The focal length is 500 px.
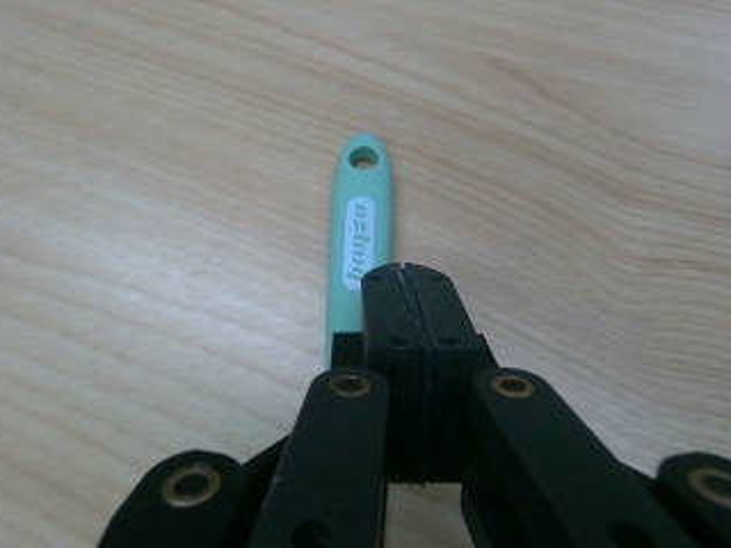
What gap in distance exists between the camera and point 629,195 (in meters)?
0.13

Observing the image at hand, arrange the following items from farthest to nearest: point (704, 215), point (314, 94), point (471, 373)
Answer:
point (314, 94), point (704, 215), point (471, 373)

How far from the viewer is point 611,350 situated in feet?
0.37

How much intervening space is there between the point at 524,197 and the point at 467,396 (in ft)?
0.23

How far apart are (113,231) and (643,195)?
0.14m

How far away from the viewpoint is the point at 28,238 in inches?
5.16

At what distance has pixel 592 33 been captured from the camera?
5.80 inches

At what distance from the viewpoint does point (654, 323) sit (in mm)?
115

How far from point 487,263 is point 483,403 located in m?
0.06

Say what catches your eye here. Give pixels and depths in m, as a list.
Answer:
- mint-green handle [366,222]: 0.103 m

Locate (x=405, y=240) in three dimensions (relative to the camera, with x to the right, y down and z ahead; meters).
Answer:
(0.009, -0.008, 0.119)

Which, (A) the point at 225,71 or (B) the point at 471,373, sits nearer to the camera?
(B) the point at 471,373

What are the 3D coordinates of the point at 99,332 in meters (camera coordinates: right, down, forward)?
(-0.065, 0.014, 0.121)

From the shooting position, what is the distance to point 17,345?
0.394ft

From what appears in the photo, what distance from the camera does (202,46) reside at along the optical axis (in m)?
0.15

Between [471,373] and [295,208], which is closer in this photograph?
[471,373]

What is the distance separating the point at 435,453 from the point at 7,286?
11.7 centimetres

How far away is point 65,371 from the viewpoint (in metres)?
0.12
